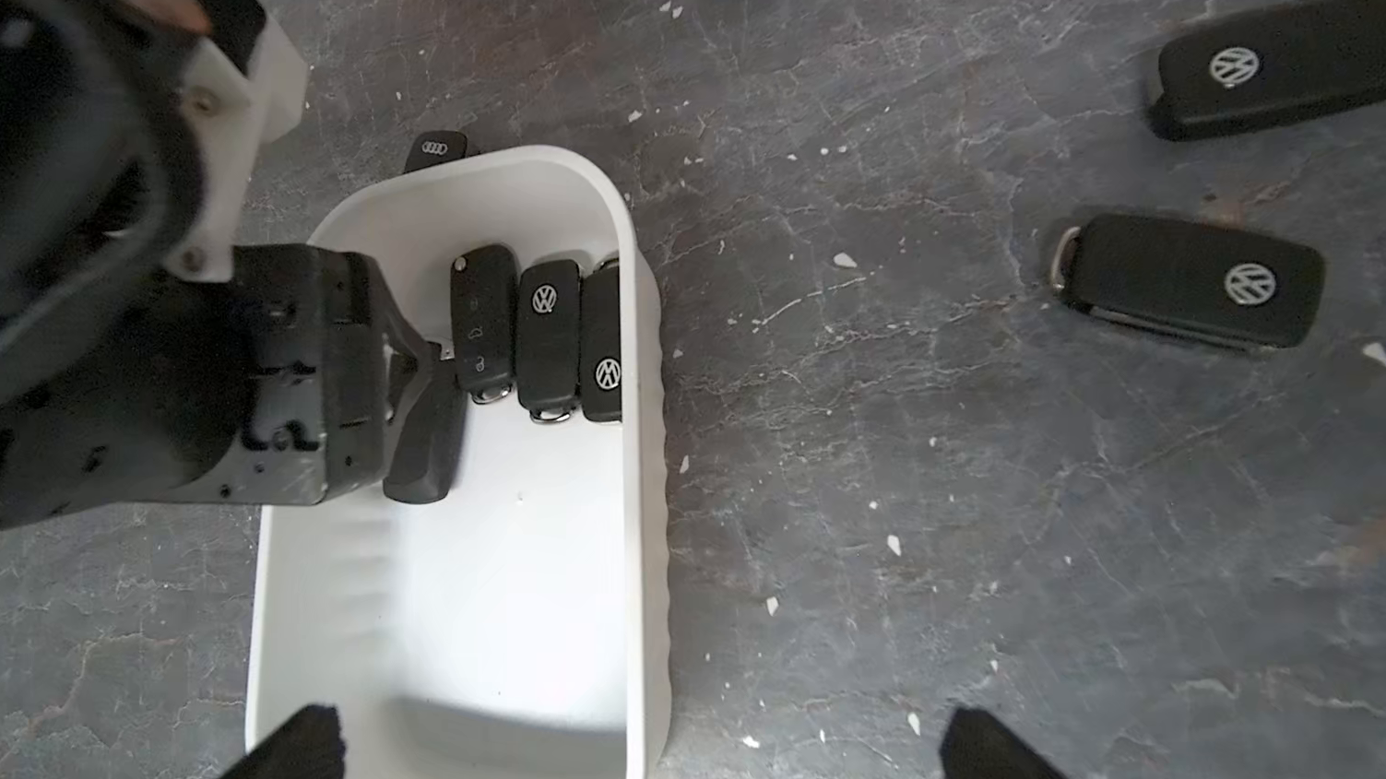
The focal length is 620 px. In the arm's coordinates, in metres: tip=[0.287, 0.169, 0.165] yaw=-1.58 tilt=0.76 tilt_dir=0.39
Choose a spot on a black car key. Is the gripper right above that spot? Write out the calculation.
Black car key: at (1277, 66)
Going straight down, the gripper lands at: (795, 615)
Error right in the image: about 0.163 m
Error up in the image: about 0.169 m
Image right, in the arm's axes = (cos(yaw), sin(yaw)) = (cos(-1.58), sin(-1.58)) = (-0.009, -1.000)
Image up, in the arm's axes = (-sin(yaw), cos(yaw)) = (1.000, -0.009)
Move = error right * image right + error up * image up = 0.163 * (-0.009, -1.000) + 0.169 * (1.000, -0.009) = (0.168, -0.165) m
Goal = tip + move = (0.287, 0.169) + (0.168, -0.165) = (0.455, 0.004) m
Length of the move = sqrt(0.168^2 + (-0.165)^2) = 0.235 m
Lined up (within 0.02 m)? 0.235 >= 0.02, so no
